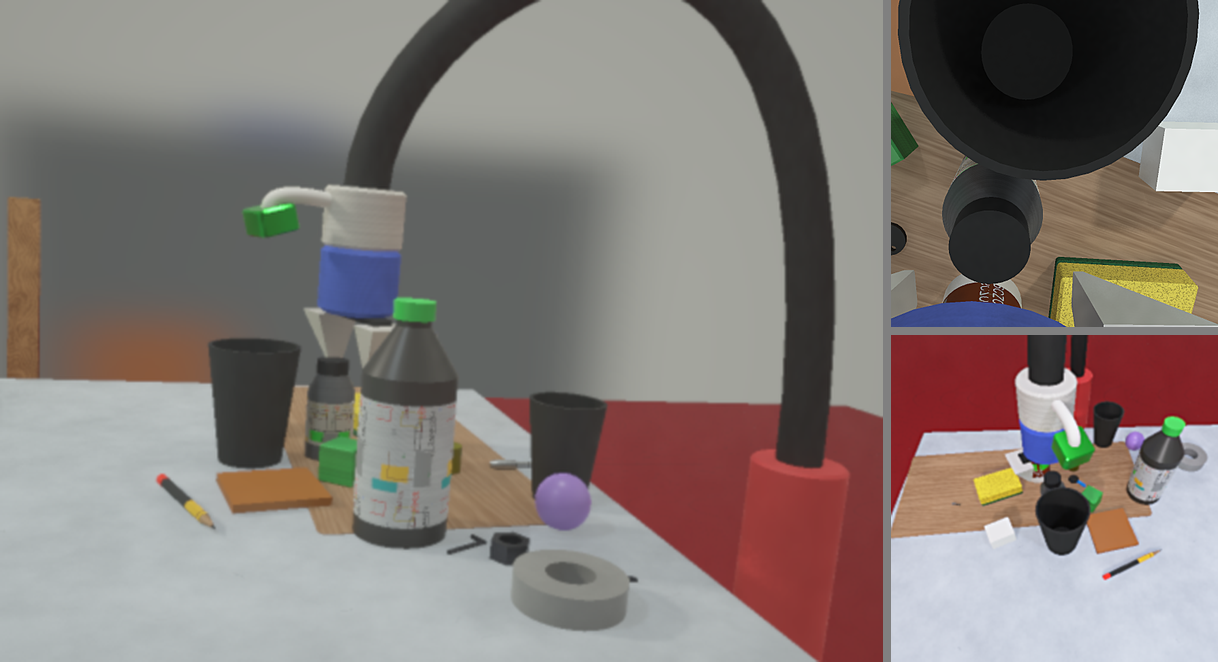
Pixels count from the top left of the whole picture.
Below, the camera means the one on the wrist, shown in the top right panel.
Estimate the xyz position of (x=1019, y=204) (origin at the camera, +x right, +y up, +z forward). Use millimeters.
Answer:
(-14, -16, 136)

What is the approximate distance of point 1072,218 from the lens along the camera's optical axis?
22.6cm

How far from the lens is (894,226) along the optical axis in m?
0.207

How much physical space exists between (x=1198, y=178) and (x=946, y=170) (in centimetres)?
14.5

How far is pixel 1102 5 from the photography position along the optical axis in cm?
14.0

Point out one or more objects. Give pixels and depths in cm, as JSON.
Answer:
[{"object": "bottle", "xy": [990, 222], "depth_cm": 12.0}, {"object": "cup", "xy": [1046, 77], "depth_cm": 19.5}, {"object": "sponge", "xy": [1125, 275], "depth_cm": 22.1}, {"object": "block", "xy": [1191, 157], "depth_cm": 19.6}]

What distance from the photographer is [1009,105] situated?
175mm

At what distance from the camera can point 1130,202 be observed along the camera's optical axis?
22.8 cm

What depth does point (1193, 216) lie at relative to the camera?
0.237m

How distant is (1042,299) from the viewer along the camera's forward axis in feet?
0.787

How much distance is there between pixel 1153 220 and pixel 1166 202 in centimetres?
1.4

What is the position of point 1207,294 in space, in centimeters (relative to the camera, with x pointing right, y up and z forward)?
(10.6, -9.2, 25.5)

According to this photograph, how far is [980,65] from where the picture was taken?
179 mm
